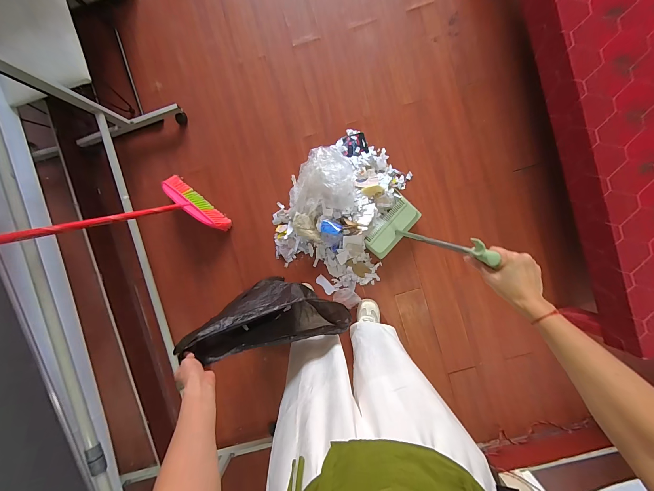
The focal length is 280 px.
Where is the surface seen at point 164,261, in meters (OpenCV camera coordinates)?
(-0.717, 0.071, 1.236)

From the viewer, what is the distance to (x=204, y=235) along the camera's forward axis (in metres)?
1.242

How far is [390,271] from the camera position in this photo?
4.011 feet

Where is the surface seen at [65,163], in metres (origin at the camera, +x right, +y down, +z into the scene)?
(-1.048, -0.327, 1.121)

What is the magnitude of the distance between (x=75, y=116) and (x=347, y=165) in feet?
3.855

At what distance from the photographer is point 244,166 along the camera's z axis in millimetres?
1236

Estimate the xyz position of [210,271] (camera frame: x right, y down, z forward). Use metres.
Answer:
(-0.523, 0.117, 1.260)

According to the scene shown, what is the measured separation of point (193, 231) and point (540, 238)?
1472mm

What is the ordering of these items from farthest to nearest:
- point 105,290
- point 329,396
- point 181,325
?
point 181,325, point 105,290, point 329,396

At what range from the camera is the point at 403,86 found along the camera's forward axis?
46.60 inches

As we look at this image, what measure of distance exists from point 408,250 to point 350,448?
88.6 centimetres

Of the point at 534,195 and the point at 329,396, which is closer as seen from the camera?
the point at 329,396

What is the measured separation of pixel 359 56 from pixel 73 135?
1250mm

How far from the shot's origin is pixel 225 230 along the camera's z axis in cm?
122.1

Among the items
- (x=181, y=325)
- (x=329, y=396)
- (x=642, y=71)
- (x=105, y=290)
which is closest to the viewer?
(x=329, y=396)

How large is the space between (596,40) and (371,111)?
0.706 meters

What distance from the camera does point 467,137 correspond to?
46.20 inches

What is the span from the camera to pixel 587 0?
0.818 metres

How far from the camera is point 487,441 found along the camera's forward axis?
46.82 inches

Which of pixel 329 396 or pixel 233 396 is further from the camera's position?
pixel 233 396

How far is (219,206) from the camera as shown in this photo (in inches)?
48.76

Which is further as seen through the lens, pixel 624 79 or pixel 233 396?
pixel 233 396

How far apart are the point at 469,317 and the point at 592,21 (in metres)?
1.045
